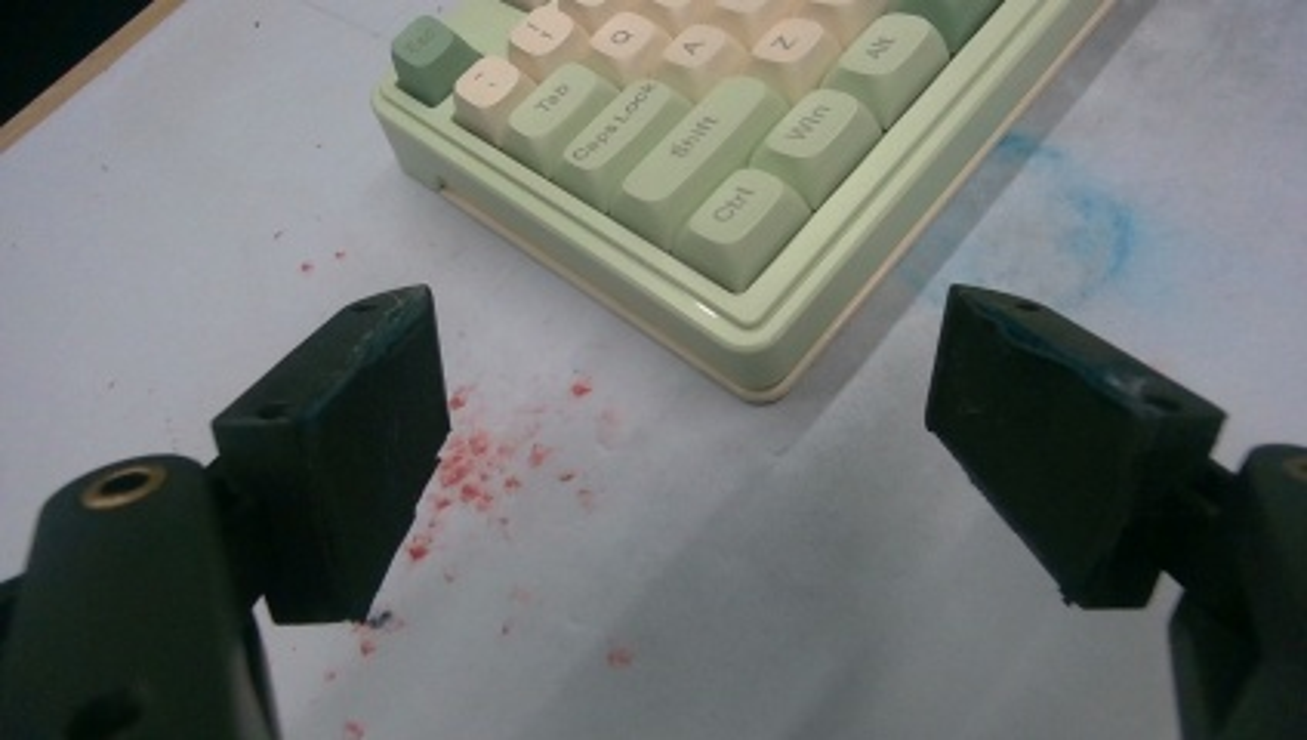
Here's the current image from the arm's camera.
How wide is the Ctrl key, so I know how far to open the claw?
22 millimetres
